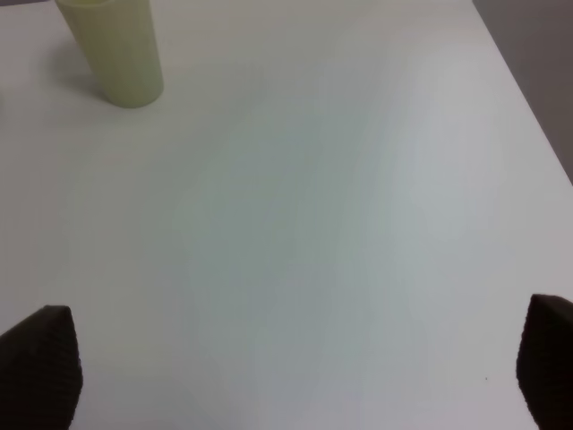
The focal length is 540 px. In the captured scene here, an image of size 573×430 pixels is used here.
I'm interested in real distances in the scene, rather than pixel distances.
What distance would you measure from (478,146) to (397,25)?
0.617 ft

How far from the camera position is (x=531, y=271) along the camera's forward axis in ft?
1.322

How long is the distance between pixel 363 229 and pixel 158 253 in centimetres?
15.6

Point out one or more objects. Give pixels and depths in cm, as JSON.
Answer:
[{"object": "pale green cup", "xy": [112, 49], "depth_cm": 43.7}]

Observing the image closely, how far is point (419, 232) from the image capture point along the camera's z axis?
0.422 meters

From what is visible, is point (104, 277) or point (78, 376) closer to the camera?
point (78, 376)

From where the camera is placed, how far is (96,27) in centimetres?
41.4

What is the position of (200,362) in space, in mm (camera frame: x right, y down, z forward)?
(-57, 94, 352)

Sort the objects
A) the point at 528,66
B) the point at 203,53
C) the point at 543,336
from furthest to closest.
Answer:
the point at 528,66 → the point at 203,53 → the point at 543,336

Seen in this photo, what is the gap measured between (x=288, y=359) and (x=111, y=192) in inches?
7.82

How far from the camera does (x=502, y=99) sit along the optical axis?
1.709ft

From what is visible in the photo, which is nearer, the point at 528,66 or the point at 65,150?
the point at 65,150

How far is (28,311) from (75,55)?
28.3 centimetres

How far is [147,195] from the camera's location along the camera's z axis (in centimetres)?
43.6

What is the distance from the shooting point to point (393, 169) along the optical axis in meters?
0.462

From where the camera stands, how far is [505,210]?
437mm

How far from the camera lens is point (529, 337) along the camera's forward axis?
0.119 metres

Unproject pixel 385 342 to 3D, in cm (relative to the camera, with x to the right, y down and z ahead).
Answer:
(6.5, 8.5, 36.5)
